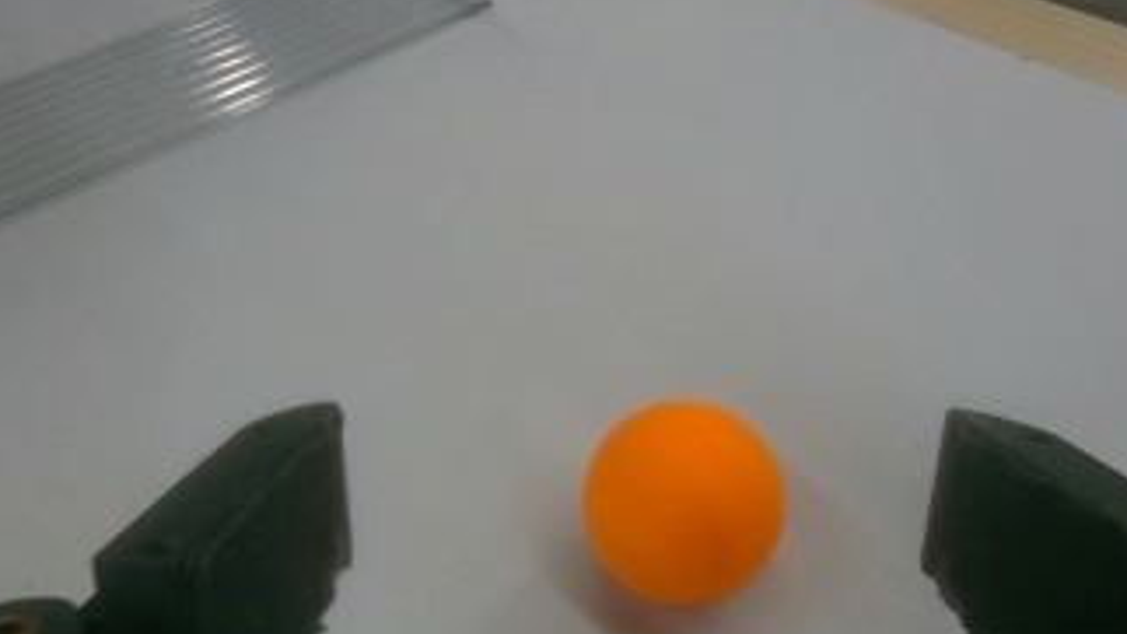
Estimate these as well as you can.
How wide is the ball near column 684, row 499 from the gripper's point of view? A rough figure will do.
Answer:
approximately 39 millimetres
distance from camera to the ball near column 684, row 499? A rough figure will do.
Answer:
approximately 140 millimetres
